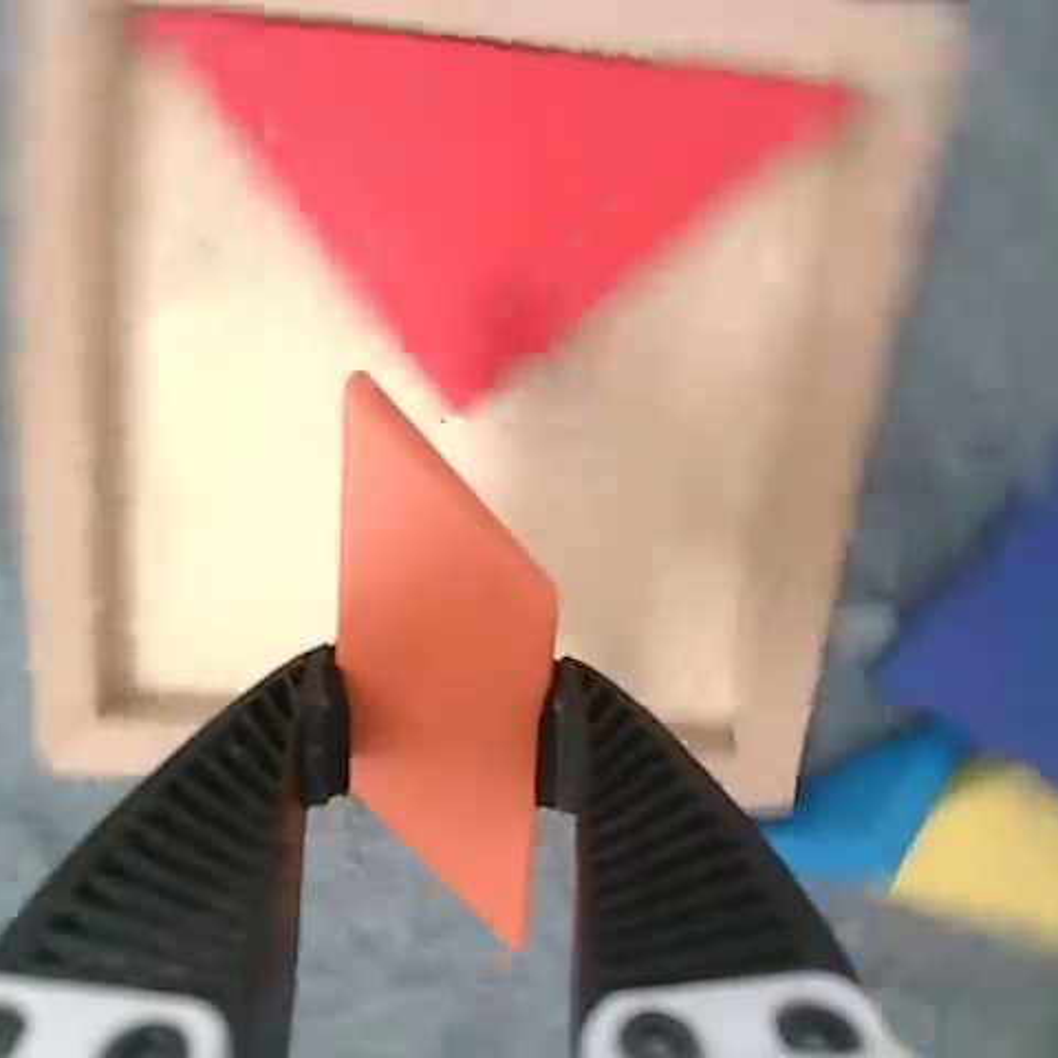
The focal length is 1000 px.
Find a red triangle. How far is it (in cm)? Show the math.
Location: (488, 210)
Edges: (457, 408), (501, 43)
Size in pixels = √((501 − 457)² + (408 − 43)²) = 368 px
Real size ≈ 5.0 cm
Distance from the camera = focal length × real size / size in pixels = 1000 × 5.0 / 368 = 13.6 cm
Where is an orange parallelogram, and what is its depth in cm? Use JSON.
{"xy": [444, 585], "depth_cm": 11.9}
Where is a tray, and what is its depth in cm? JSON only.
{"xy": [58, 441], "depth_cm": 15.5}
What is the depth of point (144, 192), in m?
0.14
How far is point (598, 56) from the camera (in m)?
0.14
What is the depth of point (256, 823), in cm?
9.4
